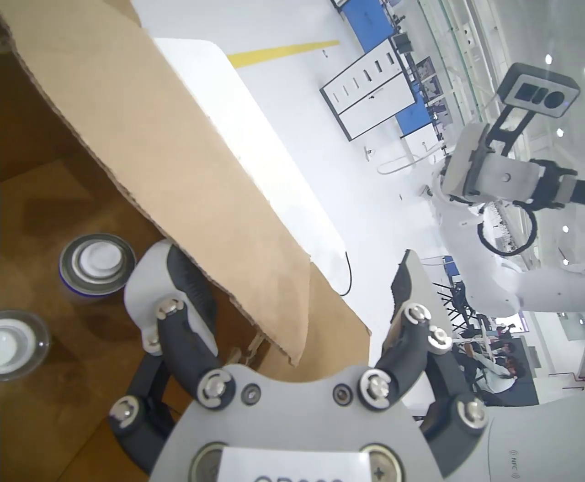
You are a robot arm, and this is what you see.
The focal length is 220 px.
depth to the white sticker located at 292,466 - 45 mm.
the spot at 434,423 camera range - 65 mm.
the spot at 263,133 observed depth - 496 mm.
measured depth of the spot at 332,238 - 606 mm.
